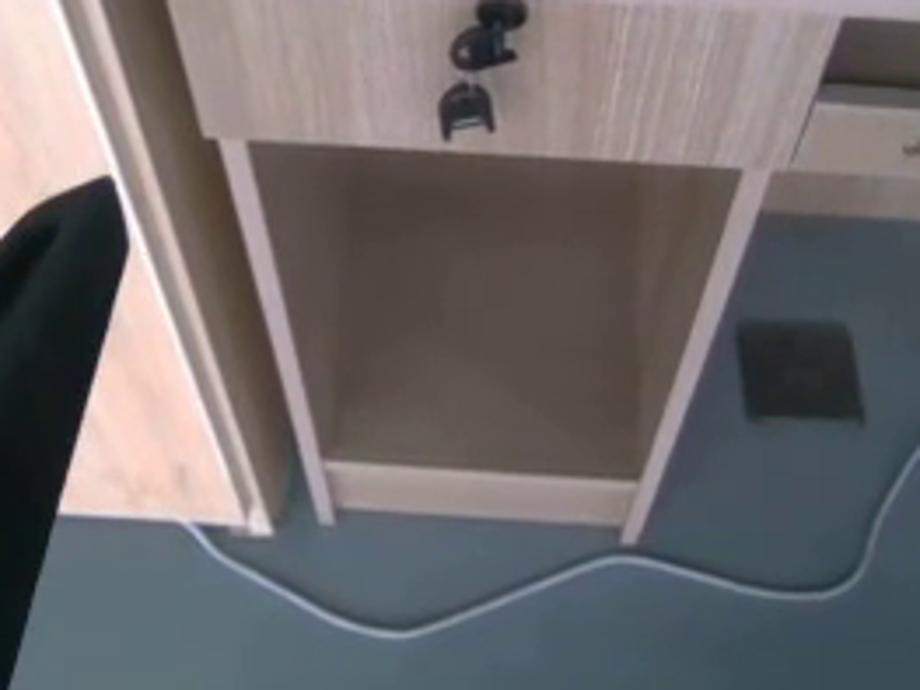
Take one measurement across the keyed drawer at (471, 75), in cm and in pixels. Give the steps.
Actual span ~ 27.2 cm
Opposite edges: (186, 60), (812, 93)
Apparent span = sqrt((812 - 186)**2 + (93 - 60)**2) = 627 px
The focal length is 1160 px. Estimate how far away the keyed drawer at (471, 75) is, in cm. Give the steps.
Depth = focal length * actual span / apparent span = 1160 * 27.2 / 627 = 50.3 cm
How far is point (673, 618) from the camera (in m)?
0.976
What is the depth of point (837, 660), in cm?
95.9
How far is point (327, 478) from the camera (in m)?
0.921
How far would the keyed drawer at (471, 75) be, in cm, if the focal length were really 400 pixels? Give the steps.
Depth = focal length * actual span / apparent span = 400 * 27.2 / 627 = 17.4 cm
